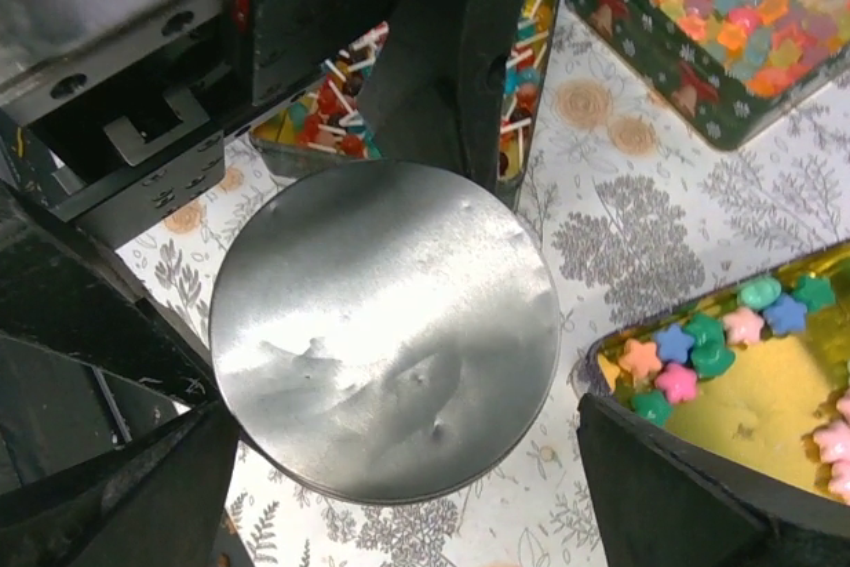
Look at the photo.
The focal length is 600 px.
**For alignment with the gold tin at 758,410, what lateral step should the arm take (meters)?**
right: 0.204 meters

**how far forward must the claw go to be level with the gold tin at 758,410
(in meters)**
0.107 meters

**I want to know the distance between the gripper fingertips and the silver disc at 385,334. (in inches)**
0.9 inches

